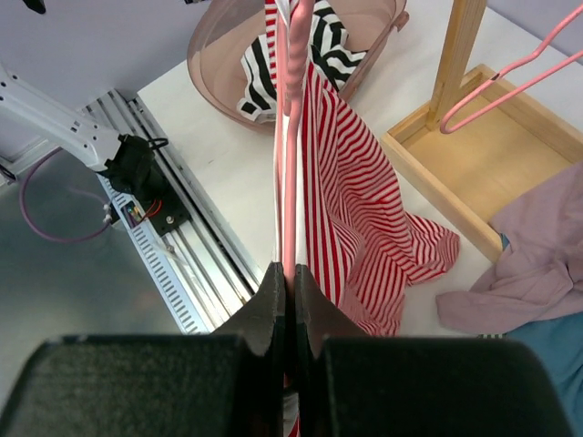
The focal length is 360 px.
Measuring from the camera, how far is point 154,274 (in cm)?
64.0

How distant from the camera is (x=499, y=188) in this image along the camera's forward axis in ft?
1.945

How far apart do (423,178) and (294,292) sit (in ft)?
1.712

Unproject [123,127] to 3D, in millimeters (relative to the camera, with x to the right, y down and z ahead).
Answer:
(-376, -207, 777)

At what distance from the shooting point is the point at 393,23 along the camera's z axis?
617 mm

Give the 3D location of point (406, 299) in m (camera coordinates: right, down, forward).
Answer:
(0.174, 0.121, 0.555)

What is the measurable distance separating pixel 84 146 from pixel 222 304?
0.328 metres

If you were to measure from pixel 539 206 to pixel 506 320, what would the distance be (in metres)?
0.180

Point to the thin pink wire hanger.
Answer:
[290,137]

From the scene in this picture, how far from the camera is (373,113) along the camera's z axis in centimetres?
69.2

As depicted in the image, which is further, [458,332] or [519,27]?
[519,27]

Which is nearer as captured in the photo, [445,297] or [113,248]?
[445,297]

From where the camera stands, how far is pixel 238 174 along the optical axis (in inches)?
27.17

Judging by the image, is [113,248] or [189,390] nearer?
[189,390]

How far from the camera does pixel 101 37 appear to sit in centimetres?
72.5

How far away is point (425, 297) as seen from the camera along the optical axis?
1.818 ft

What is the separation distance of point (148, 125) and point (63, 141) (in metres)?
0.276

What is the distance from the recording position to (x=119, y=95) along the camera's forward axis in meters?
0.819
